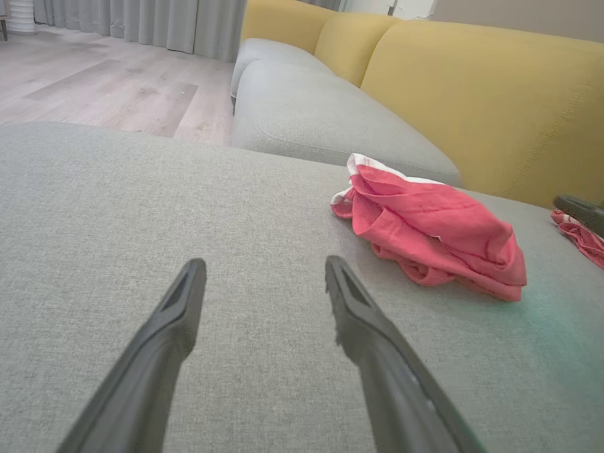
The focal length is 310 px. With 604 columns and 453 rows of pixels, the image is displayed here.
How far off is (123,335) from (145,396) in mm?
144

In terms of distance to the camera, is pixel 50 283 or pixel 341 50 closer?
pixel 50 283

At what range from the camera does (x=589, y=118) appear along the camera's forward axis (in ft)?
2.223

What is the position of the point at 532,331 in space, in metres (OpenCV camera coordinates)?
(0.203, 0.093, 0.285)

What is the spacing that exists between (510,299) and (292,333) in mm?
211

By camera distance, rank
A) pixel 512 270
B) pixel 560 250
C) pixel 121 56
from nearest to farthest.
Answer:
pixel 512 270, pixel 560 250, pixel 121 56

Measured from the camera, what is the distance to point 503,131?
792 mm

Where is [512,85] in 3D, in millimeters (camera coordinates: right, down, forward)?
(503, -337, 793)

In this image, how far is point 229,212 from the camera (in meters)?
0.296

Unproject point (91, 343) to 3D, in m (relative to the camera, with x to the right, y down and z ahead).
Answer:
(-0.124, 0.069, 0.164)

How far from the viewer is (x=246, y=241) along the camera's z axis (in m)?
0.268

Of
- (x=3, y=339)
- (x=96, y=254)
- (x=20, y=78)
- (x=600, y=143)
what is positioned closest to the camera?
(x=3, y=339)

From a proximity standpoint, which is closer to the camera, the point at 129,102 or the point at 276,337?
the point at 276,337

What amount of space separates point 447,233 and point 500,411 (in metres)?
0.132

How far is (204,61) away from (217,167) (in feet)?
10.934

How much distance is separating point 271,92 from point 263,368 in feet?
2.890

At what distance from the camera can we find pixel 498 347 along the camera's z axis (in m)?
0.258

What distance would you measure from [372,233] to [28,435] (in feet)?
0.833

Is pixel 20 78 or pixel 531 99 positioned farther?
pixel 20 78

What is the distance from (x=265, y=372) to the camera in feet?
0.605

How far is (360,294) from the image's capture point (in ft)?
0.286

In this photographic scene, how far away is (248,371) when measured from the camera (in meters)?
0.182

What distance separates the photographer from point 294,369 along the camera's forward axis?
0.628 ft
